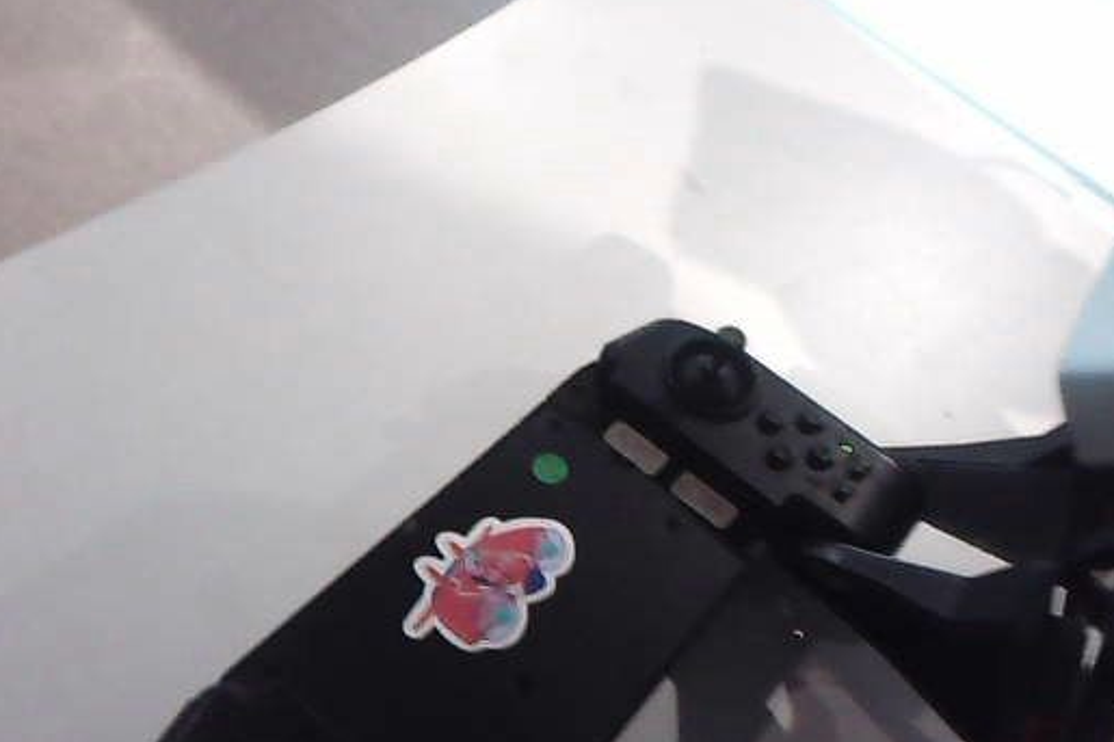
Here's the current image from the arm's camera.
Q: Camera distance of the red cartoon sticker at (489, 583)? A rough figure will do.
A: Along the camera's viewing axis, the red cartoon sticker at (489, 583) is 27 cm out.
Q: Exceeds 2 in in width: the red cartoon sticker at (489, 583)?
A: Nope
